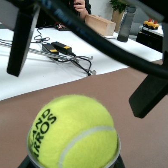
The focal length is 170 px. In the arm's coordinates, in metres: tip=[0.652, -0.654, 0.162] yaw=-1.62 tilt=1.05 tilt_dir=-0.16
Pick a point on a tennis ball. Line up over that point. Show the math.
Tennis ball: at (74, 134)
Going straight down, the gripper lands at: (74, 166)
Gap right in the picture ≈ -0.009 m
Gap up in the picture ≈ -0.024 m, after correcting for the viewing angle (in raw pixels, the point is above the landing spot)
Picture right, in the arm's axes = (cos(yaw), sin(yaw)) = (cos(-1.62), sin(-1.62)) = (-0.049, -0.999)
Picture up, in the arm's axes = (-sin(yaw), cos(yaw)) = (0.999, -0.049)
Move = gap right * picture right + gap up * picture up = -0.009 * (-0.049, -0.999) + (-0.024) * (0.999, -0.049) = (-0.024, 0.010) m
Goal = tip + move = (0.652, -0.654) + (-0.024, 0.010) = (0.628, -0.644) m
Length of the move = sqrt((-0.024)^2 + 0.010^2) = 0.026 m
Lined up before the move (within 0.02 m)? 0.026 >= 0.02, so no
